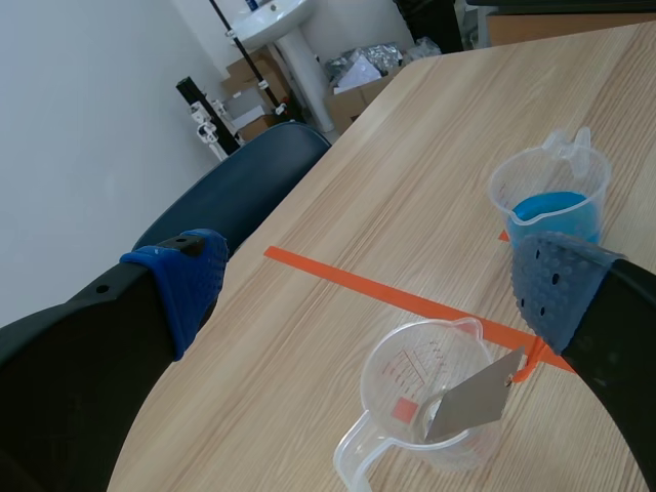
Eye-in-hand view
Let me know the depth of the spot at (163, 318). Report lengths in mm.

~96 millimeters.

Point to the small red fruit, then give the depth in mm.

I don't see the small red fruit anywhere in the frame.

